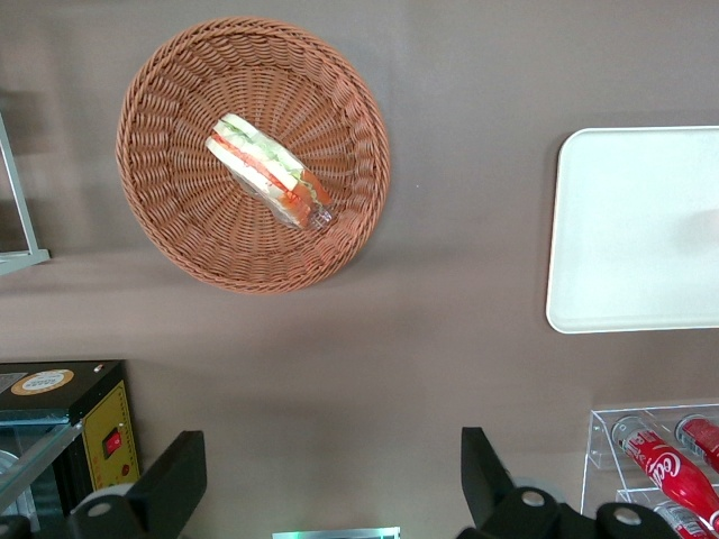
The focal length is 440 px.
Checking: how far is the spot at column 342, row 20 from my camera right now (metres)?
Around 0.491 metres
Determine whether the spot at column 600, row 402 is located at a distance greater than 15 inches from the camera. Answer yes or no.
Yes
